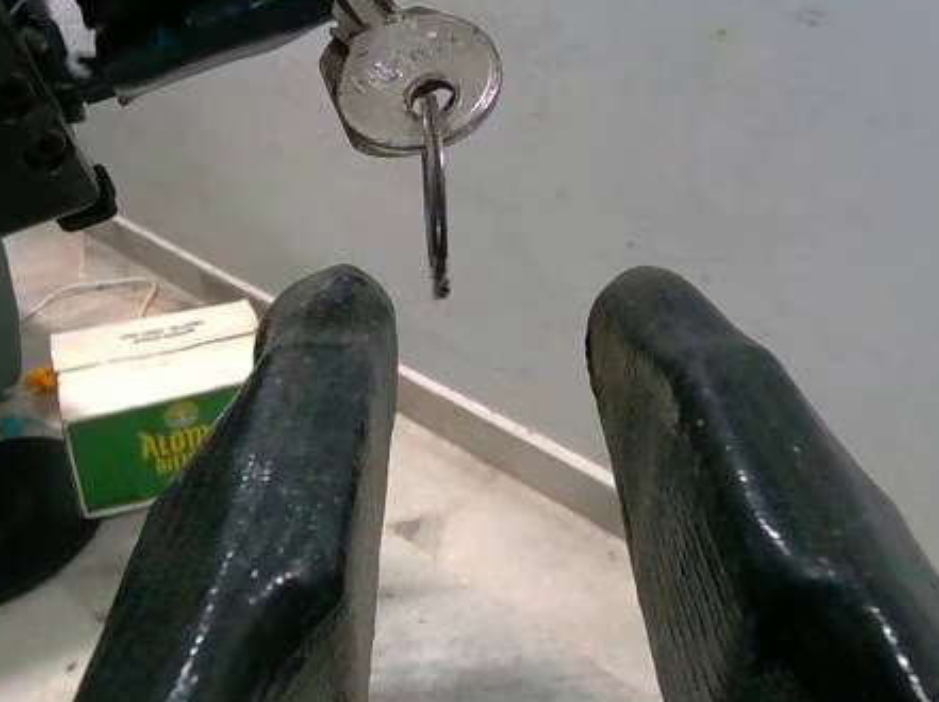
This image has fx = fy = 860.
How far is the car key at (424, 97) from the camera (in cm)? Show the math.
True size: about 2.2 cm
Opposite edges: (349, 140), (498, 57)
Apparent size = sqrt((498 - 349)^2 + (140 - 57)^2) = 171 px
Distance = focal length * true size / apparent size = 860 * 2.2 / 171 = 11.1 cm
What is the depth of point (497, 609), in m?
0.981
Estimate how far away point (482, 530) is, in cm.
107.3
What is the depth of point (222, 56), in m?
0.126
